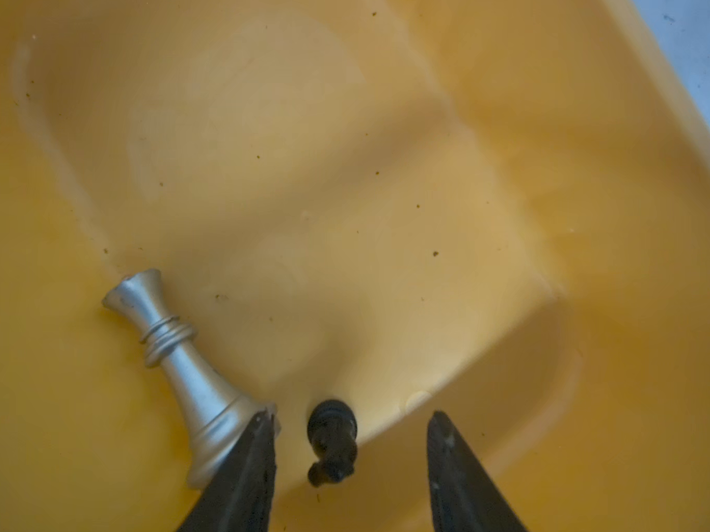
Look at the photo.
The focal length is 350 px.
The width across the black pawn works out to 1.5cm.
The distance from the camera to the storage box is 12.9cm.
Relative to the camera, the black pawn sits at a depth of 11.0cm.
